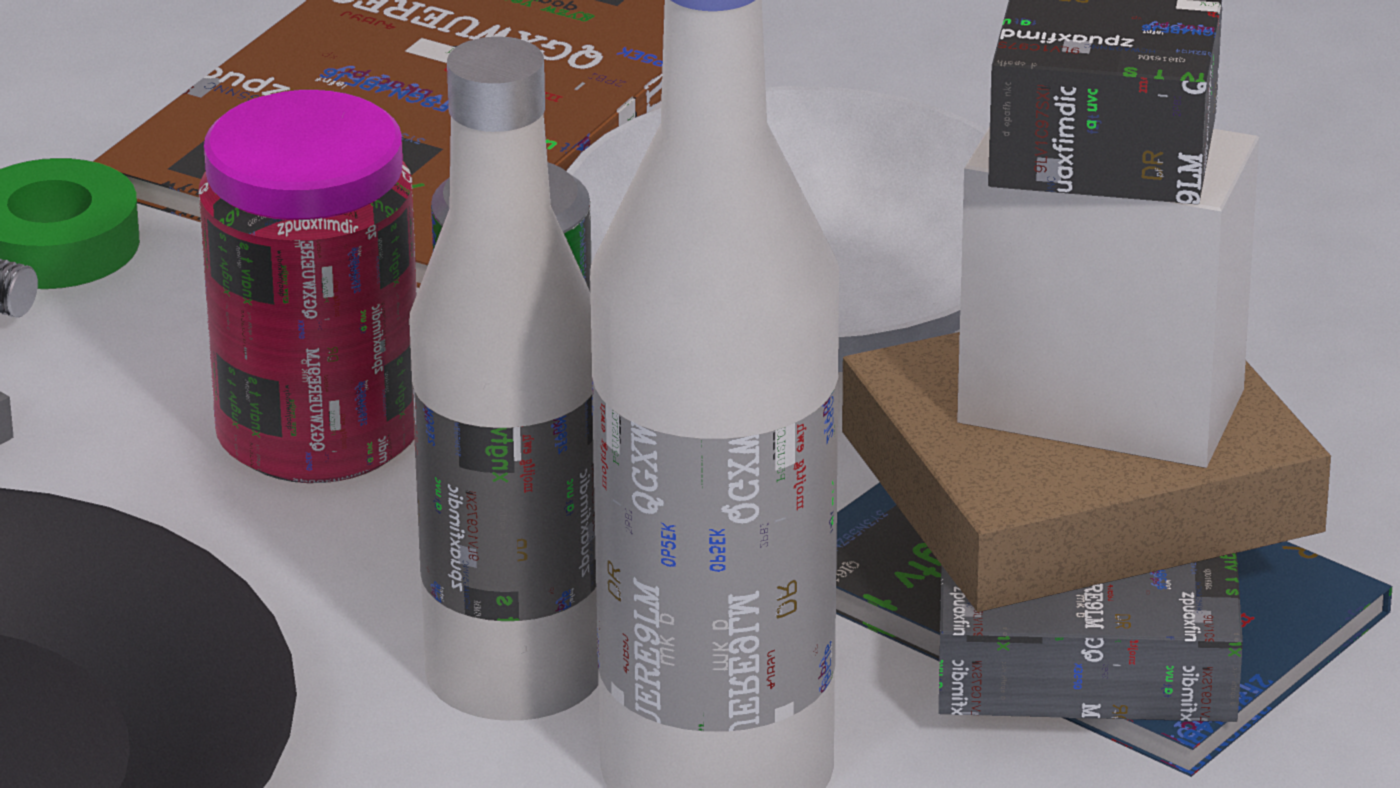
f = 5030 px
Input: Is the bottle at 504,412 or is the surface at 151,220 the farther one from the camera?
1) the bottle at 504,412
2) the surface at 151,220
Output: 2
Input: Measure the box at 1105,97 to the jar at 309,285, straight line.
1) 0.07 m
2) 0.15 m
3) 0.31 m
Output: 3
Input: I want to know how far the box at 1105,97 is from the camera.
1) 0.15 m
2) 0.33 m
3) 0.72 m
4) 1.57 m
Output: 4
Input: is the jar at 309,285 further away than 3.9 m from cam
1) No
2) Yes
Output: 1
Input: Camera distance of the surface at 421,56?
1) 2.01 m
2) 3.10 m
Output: 1
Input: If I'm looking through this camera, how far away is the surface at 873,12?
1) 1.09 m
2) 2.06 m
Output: 2
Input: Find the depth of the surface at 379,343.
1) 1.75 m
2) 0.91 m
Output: 1
